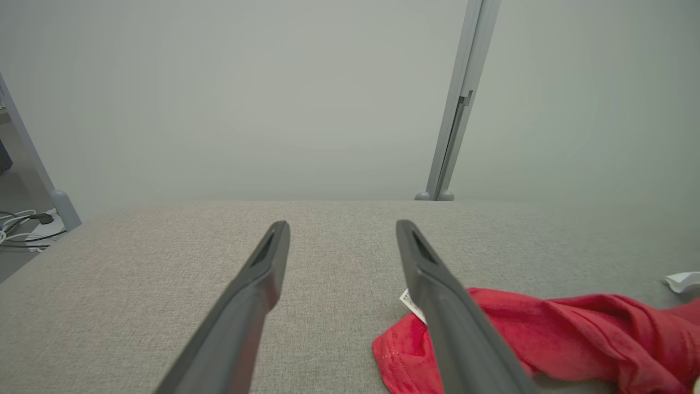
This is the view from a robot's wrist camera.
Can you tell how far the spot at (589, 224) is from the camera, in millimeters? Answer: 395mm.
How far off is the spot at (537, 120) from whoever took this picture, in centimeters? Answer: 66.4cm.
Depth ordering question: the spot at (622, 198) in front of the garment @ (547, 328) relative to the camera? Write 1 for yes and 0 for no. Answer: 0
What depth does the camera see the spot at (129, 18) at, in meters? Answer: 0.485m.
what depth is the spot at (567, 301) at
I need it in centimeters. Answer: 19.4cm.
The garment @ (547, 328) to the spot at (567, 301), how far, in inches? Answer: 1.7in.
